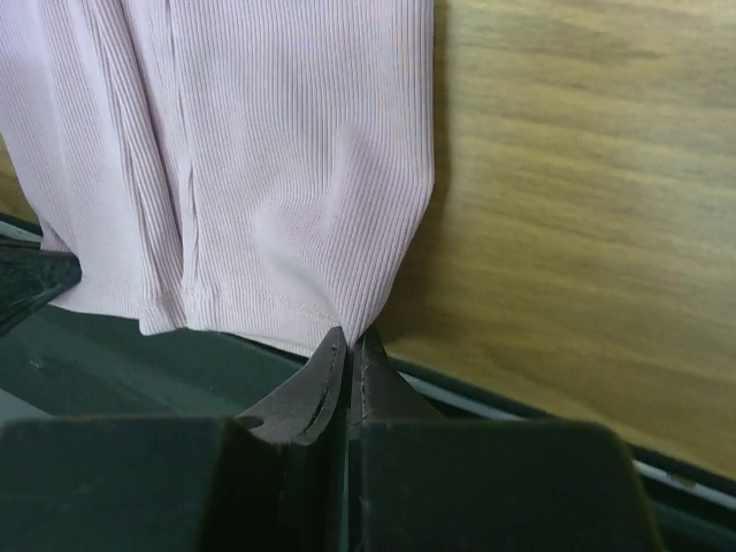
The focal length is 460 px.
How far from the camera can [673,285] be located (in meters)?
0.126

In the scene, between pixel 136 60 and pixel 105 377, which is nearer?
pixel 136 60

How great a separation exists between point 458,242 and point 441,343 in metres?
0.039

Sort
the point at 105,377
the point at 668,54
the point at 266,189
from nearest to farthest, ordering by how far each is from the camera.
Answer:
1. the point at 668,54
2. the point at 266,189
3. the point at 105,377

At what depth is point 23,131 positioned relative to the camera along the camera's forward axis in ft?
0.652

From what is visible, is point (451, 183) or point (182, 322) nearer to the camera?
point (451, 183)

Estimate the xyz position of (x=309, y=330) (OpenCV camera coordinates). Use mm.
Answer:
(-23, 19, 170)

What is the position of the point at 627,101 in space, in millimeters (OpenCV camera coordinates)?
(65, -45, 113)

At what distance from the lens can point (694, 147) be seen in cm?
11.2

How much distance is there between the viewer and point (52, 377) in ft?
0.932

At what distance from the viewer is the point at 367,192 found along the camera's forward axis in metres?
0.142

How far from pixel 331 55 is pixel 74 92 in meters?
0.111

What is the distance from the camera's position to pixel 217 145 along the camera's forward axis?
0.162 m

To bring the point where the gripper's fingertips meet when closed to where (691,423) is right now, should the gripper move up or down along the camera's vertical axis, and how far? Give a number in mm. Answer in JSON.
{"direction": "down", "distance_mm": 26}

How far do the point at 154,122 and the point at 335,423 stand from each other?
146mm

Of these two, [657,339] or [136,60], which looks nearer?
[657,339]

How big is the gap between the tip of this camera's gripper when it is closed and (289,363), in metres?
0.061

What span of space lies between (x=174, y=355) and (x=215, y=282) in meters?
0.069

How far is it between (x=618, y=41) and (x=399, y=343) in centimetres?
11.4

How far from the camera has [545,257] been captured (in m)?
0.137

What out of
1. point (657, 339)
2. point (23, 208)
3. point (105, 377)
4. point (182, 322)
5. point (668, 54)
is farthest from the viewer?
point (105, 377)

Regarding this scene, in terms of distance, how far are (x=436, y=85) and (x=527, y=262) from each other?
59mm

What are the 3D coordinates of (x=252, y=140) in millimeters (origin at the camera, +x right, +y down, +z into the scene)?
(-41, -48, 157)

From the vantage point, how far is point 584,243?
5.16 inches

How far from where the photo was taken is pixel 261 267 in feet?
0.573

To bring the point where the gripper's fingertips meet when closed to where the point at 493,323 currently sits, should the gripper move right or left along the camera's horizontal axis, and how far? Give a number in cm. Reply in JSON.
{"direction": "right", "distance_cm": 4.7}

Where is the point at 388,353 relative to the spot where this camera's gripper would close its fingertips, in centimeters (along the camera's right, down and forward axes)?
(1.2, 0.9, 2.6)
